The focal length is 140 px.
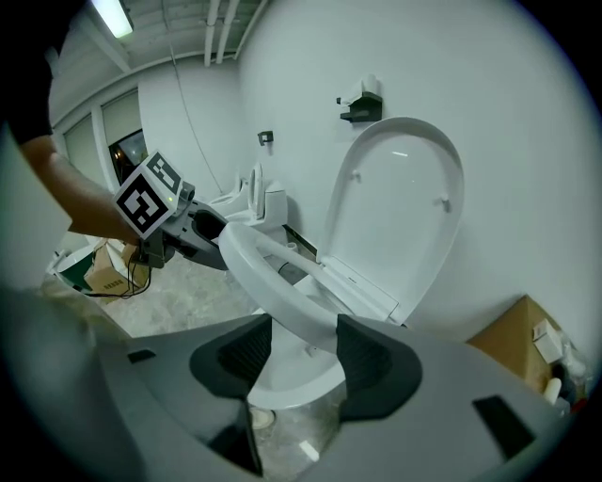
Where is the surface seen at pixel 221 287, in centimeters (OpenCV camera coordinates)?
(-70.4, 36.7, 111.4)

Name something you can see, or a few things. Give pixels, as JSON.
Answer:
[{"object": "seat", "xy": [283, 302]}]

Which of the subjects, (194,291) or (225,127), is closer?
(194,291)

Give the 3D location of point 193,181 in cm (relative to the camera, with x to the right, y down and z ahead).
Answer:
(-178.6, -105.5, 187.2)

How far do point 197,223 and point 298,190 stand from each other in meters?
1.096

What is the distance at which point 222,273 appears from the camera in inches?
49.18

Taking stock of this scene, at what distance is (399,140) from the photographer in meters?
0.279

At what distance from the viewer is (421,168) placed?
0.262 meters

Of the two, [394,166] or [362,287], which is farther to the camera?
[362,287]

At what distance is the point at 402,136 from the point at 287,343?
0.871 m

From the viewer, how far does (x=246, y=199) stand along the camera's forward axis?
1723 millimetres

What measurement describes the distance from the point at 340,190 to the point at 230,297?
1098mm

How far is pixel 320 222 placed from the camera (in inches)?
43.45

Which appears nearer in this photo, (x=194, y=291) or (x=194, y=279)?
(x=194, y=291)

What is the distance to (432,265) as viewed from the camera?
278 mm

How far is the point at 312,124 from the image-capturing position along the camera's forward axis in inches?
28.86

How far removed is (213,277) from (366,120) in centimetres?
158.2

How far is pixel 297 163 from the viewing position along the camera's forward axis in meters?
1.052
